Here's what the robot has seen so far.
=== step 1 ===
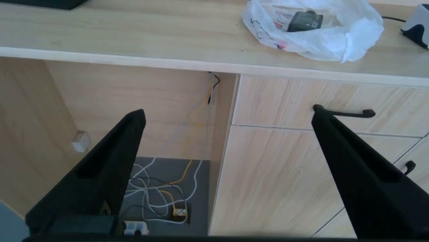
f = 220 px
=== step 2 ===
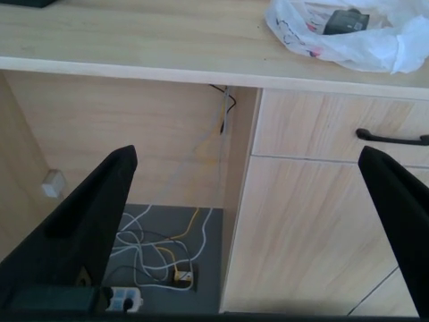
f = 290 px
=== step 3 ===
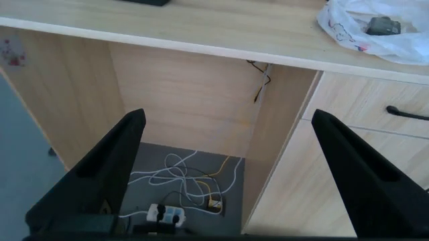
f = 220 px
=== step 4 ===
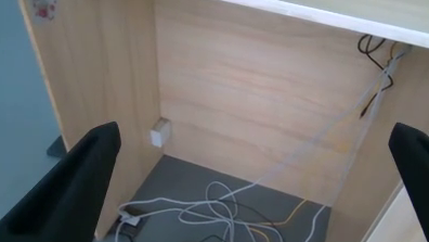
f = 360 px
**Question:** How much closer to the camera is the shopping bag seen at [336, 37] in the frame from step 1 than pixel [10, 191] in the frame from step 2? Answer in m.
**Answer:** 0.676

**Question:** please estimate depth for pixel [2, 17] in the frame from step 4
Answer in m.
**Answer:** 2.188

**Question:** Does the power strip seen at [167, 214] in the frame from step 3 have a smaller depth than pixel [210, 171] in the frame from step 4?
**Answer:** Yes.

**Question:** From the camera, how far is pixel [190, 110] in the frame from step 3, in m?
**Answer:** 1.184

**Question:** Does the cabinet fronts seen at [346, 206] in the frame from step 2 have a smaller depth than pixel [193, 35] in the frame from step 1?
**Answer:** No.

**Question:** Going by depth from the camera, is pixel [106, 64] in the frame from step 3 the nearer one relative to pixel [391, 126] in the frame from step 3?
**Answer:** No.

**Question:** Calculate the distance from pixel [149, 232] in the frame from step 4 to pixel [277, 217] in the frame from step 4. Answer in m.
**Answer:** 0.471

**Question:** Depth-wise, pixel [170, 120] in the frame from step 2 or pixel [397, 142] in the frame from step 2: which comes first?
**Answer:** pixel [397, 142] in the frame from step 2

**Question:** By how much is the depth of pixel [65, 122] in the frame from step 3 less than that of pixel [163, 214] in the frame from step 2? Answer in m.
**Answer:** 0.520

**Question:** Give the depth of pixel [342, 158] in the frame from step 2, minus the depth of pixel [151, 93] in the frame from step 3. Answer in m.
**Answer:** -0.629

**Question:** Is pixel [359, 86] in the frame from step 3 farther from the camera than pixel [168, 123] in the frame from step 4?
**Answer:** No.

